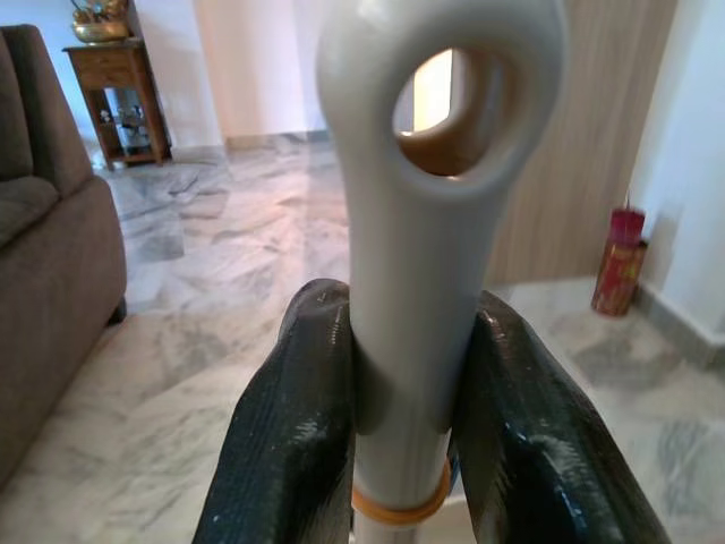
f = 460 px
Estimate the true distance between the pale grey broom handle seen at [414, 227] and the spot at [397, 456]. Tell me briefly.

4.8 cm

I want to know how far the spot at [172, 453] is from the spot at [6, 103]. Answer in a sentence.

The distance is about 80.8 cm.

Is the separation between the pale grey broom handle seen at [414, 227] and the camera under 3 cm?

No.

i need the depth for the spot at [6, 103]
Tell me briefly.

94.3 cm or so.

